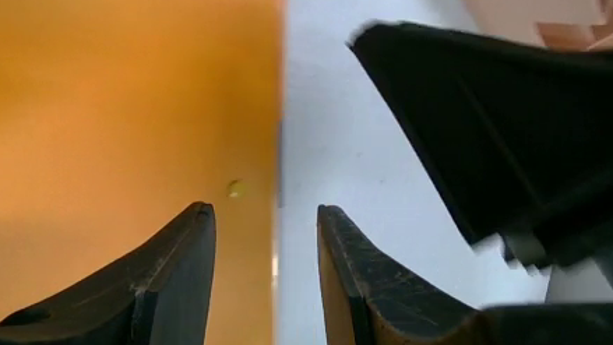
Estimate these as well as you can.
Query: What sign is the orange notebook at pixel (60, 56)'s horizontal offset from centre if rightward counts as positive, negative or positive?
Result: Negative
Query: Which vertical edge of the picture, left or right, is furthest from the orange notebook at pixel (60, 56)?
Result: Right
